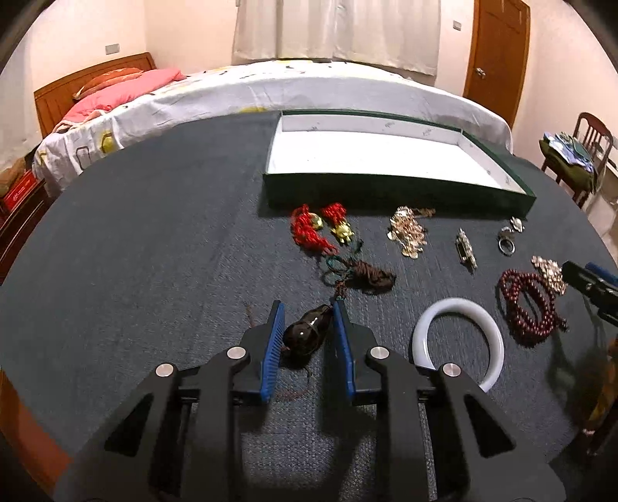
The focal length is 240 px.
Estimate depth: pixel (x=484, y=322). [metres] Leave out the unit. 0.122
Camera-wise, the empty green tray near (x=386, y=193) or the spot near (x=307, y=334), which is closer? spot near (x=307, y=334)
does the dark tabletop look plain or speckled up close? finely speckled
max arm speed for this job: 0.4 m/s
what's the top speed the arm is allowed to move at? the arm can go up to 0.4 m/s.
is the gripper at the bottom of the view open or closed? partly open
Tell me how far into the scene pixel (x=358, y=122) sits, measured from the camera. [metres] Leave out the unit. 0.336
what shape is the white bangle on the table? it's a round ring with an open middle.
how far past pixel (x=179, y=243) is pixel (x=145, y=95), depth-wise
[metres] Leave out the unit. 0.572
